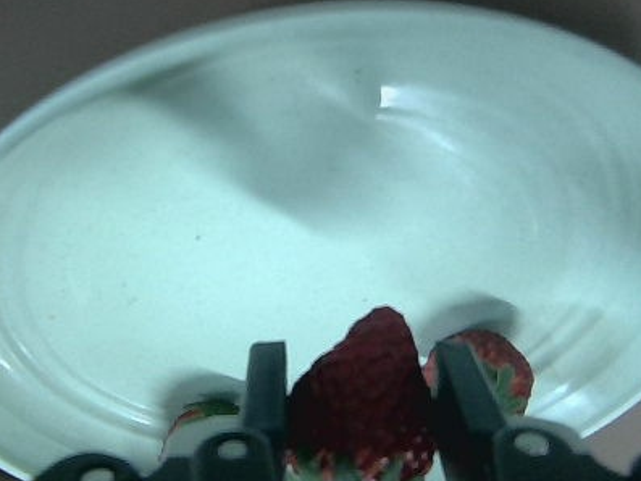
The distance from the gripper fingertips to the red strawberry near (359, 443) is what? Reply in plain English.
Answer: 1.1 in away.
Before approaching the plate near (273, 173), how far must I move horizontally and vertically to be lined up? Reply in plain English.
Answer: Slide 0.8 in left and 1.6 in up.
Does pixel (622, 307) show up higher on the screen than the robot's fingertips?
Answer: Yes.
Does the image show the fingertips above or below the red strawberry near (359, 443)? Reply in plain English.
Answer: The fingertips appear above the red strawberry near (359, 443) in the image.
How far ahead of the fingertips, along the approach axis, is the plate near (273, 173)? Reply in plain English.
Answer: 0.6 in in the pointing direction.
